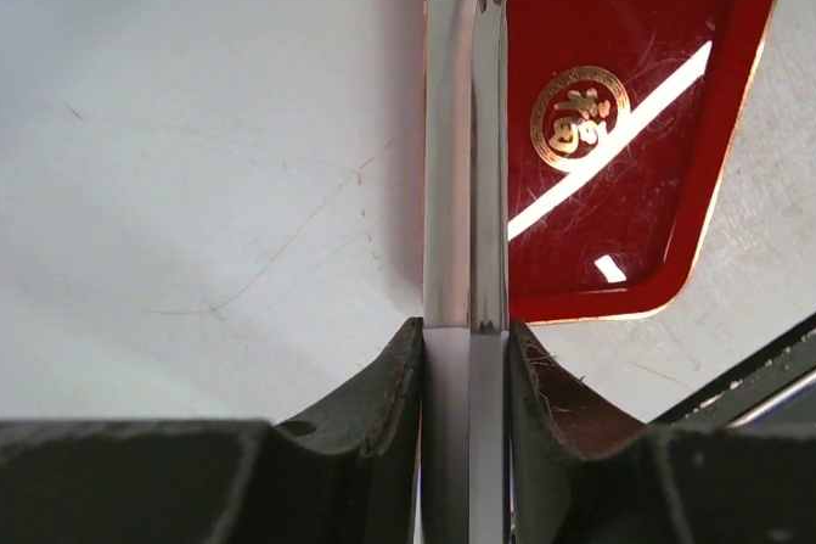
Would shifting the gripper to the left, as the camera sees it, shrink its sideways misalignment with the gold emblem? No.
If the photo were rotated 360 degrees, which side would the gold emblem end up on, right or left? Right.
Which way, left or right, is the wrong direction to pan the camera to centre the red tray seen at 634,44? Left.
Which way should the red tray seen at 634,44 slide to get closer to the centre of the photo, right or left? Left.
